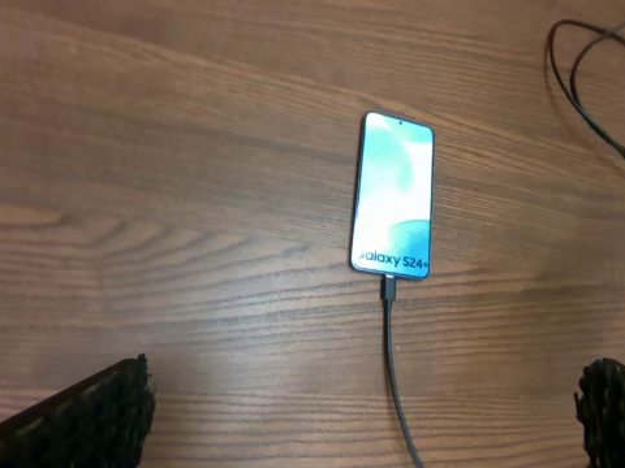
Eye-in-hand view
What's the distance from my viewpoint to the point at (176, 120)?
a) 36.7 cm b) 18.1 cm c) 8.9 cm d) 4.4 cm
a
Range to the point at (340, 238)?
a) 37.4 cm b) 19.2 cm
a
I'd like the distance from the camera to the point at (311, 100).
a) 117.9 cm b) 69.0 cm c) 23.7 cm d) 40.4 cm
d
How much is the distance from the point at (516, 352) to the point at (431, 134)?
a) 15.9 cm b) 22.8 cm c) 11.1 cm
b
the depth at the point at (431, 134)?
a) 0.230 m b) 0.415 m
b
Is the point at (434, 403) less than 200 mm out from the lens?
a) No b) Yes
a
